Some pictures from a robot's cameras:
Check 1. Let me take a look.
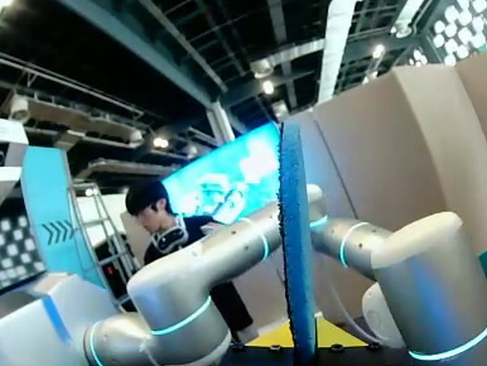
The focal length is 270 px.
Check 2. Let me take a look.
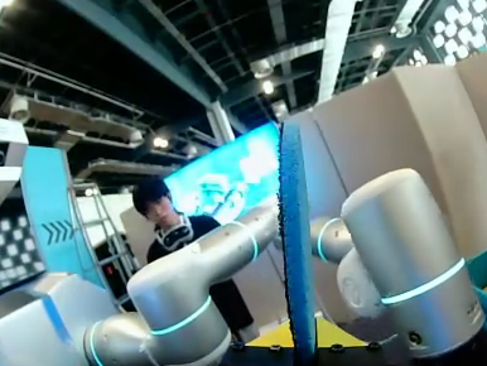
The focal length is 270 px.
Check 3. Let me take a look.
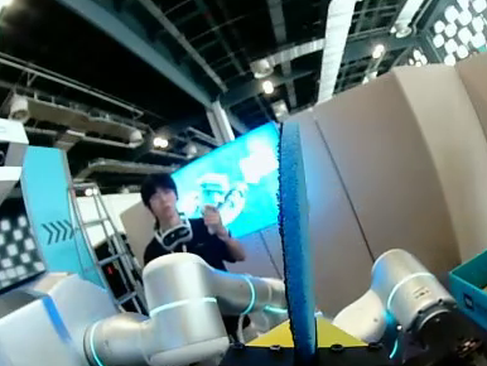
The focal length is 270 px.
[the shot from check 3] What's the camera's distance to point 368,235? 6.0 ft
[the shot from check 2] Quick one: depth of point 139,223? 8.1 ft
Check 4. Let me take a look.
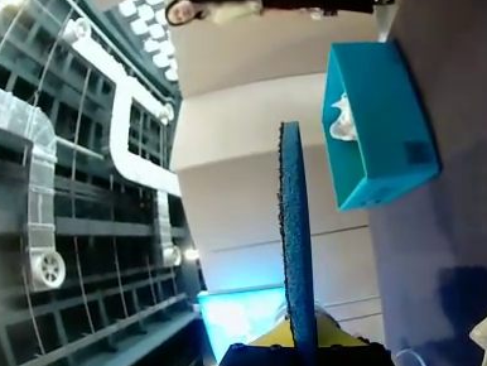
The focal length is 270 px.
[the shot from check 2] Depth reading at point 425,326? 0.5 ft
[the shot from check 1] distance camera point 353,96 5.7 ft
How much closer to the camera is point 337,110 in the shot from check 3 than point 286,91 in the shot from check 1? 17.2 ft
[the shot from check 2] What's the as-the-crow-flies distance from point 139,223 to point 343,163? 6.4 ft
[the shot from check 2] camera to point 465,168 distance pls 4.7 ft
